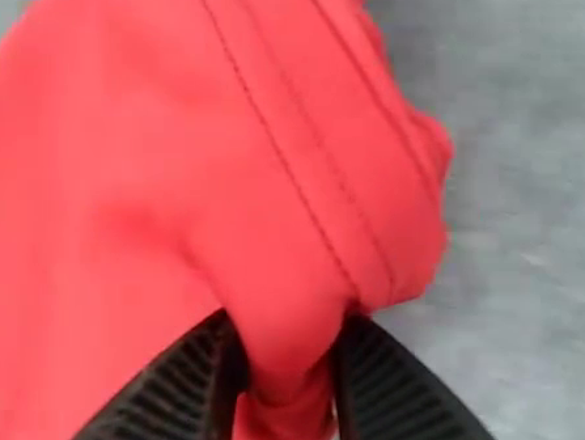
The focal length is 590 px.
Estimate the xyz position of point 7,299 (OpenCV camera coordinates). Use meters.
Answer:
(-0.077, 0.021, 0.165)

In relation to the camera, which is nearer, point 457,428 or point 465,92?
point 457,428

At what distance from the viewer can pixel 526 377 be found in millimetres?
170

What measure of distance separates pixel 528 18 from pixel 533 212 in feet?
0.181

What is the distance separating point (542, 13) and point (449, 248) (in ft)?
0.234

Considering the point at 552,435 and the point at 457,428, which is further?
the point at 552,435

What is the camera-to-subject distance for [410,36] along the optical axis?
6.78 inches

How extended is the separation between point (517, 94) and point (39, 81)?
0.131 metres

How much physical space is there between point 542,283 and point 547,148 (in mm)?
39

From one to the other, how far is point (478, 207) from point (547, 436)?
0.230 feet

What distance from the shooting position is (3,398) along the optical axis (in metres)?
0.164

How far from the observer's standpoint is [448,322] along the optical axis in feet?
0.568

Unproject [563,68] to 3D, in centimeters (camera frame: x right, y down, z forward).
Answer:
(7.7, -4.3, 16.7)

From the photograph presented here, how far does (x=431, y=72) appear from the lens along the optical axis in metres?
0.172

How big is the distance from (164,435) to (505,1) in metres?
0.146

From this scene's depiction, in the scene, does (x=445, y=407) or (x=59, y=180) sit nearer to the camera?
(x=445, y=407)

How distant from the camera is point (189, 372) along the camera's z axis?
10.6cm

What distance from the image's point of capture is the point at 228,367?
0.370 feet

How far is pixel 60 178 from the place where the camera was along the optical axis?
158 millimetres

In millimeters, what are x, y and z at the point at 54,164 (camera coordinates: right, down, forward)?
(-62, -14, 160)

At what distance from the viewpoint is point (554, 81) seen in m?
0.168
